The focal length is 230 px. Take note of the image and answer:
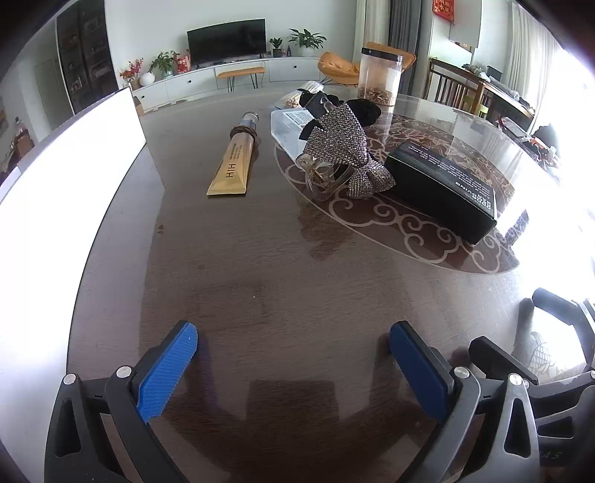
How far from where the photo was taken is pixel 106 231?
16.4cm

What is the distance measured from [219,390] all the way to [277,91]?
20.52 inches

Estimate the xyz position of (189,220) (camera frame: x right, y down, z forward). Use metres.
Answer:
(-0.081, -0.030, 0.167)

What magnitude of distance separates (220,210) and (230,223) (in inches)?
0.72

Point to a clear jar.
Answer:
(379, 75)

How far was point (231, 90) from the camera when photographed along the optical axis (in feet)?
6.655

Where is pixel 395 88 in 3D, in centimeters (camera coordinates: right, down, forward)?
(21.3, -35.0, 34.2)

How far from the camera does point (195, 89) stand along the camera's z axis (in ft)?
6.326

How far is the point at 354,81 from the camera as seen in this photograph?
141.6 cm

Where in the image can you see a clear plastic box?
(288, 128)

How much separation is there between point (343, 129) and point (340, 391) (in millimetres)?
150

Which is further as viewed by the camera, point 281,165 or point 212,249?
point 281,165

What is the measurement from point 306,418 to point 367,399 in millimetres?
32

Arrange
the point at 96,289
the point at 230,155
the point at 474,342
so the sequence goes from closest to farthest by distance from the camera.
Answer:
the point at 474,342, the point at 96,289, the point at 230,155

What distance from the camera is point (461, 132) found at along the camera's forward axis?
332 mm

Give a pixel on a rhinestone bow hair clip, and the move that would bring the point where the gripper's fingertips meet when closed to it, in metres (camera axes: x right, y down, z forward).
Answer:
(343, 152), offset (0.034, -0.104, 0.006)

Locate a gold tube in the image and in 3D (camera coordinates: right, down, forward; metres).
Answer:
(234, 162), at (-0.054, -0.088, 0.194)

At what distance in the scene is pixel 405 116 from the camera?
1.088 feet

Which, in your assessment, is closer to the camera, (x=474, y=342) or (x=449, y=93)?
(x=474, y=342)

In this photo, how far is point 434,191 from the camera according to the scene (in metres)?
0.151

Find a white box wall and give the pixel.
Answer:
(70, 178)

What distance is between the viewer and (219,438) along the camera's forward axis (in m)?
0.083
